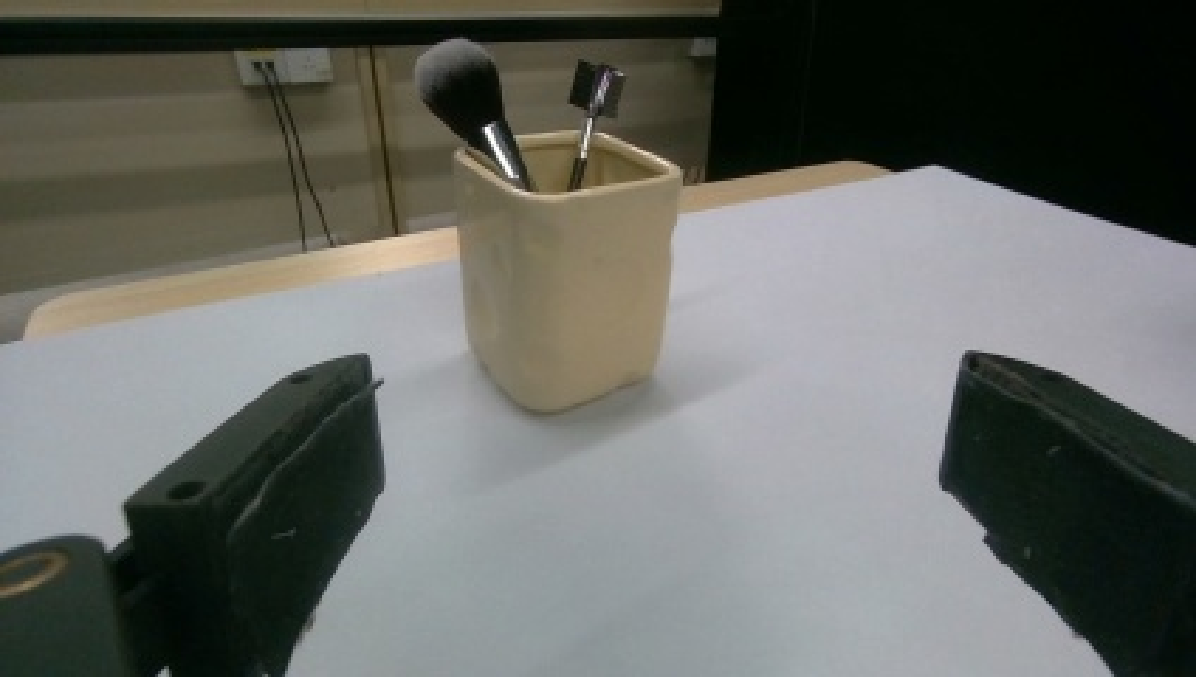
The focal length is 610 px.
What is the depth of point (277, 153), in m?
1.272
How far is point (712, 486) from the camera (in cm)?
25.6
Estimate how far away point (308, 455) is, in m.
0.072
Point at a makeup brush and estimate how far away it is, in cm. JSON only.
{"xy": [458, 83], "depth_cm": 24.9}
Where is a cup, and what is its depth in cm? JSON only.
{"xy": [565, 252], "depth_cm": 23.7}
